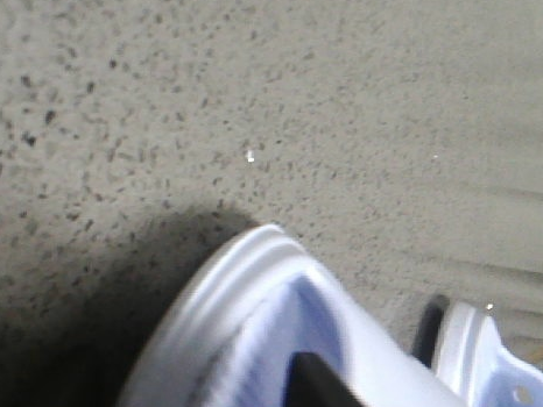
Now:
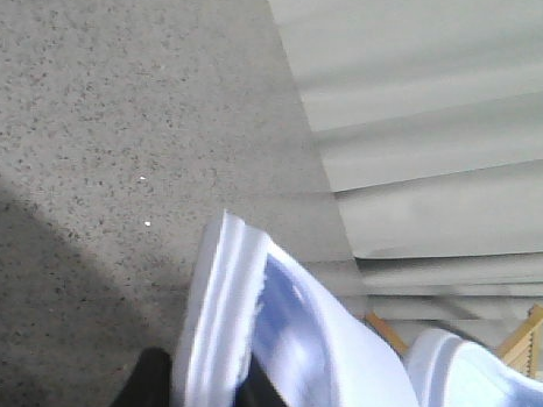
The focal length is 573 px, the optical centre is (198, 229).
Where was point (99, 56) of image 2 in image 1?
[430, 5]
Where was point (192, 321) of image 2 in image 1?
moved
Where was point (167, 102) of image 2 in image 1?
[470, 69]
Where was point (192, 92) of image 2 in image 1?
[491, 60]
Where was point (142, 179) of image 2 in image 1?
[436, 156]
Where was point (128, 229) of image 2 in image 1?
[417, 213]
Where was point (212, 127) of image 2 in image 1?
[498, 103]
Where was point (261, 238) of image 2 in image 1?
moved
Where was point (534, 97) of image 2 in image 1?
out of view
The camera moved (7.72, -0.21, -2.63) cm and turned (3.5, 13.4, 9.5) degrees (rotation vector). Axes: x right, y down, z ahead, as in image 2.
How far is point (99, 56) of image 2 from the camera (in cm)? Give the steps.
In image 1: (430, 5)
Lens distortion: small
Without the rotation = (430, 5) rotated by (-3.5, -13.4, -9.5) degrees = (249, 34)
Shift in x = 249 - 99 = 150 px
Pixels from centre = 249 - 198 = 51 px
Depth = (focal length · move right - pixels from centre · move ahead) / shift = (573 · 7.72 - 51 · (-2.63)) / 150 = (4423.56 - (-134.13)) / 150 = 4557.69 / 150 = 30.4 cm
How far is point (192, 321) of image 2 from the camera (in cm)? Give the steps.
In image 1: it moved, so can't triangulate
Depth by eye ≈ 9.9 cm
